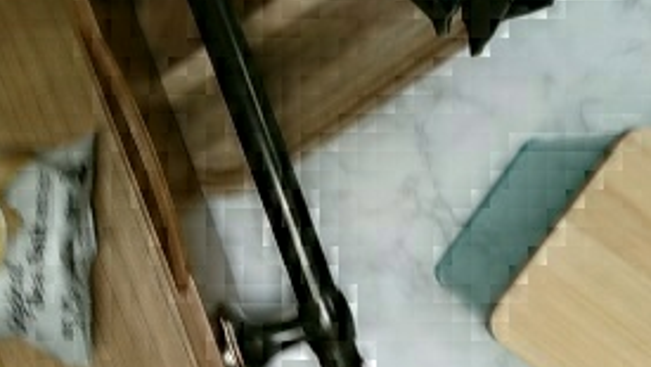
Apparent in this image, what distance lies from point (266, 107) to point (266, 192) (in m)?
0.044

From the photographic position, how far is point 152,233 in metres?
0.349

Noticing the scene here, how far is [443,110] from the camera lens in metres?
0.456

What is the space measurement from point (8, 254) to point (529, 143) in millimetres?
306

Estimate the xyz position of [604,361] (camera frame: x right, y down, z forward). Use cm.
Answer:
(11.7, 7.5, 31.1)

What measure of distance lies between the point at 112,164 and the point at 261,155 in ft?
0.350

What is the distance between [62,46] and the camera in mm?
424

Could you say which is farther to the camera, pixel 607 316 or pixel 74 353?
pixel 74 353

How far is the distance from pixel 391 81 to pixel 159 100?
139 millimetres

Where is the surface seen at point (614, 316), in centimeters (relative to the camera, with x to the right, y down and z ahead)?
(12.1, 5.6, 31.0)

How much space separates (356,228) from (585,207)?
0.179 metres

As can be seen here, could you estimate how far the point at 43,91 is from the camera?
42.5cm

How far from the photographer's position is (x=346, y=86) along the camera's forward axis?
443mm

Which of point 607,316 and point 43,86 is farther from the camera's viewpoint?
point 43,86

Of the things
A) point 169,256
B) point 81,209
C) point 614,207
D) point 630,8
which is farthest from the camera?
point 630,8

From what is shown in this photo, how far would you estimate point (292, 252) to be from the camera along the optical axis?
0.379m

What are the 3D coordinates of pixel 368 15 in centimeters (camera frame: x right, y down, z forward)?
(2.6, -10.2, 44.0)

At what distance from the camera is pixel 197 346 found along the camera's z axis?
352 millimetres

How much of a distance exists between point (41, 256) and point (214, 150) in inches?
4.56

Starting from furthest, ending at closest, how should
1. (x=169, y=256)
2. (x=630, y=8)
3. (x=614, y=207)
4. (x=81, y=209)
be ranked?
1. (x=630, y=8)
2. (x=81, y=209)
3. (x=169, y=256)
4. (x=614, y=207)

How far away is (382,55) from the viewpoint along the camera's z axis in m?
0.442

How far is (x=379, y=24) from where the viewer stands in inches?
17.33

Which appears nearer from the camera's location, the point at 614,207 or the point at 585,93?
the point at 614,207
